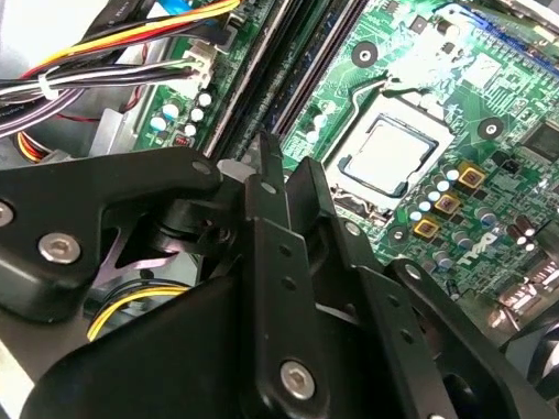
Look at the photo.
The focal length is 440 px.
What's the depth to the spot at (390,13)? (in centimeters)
19cm.
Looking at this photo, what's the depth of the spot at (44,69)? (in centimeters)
15cm.
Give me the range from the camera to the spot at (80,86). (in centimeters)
16cm.
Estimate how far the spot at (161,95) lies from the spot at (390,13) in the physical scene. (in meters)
0.11m.
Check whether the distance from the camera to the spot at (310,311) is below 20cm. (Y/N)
Y.
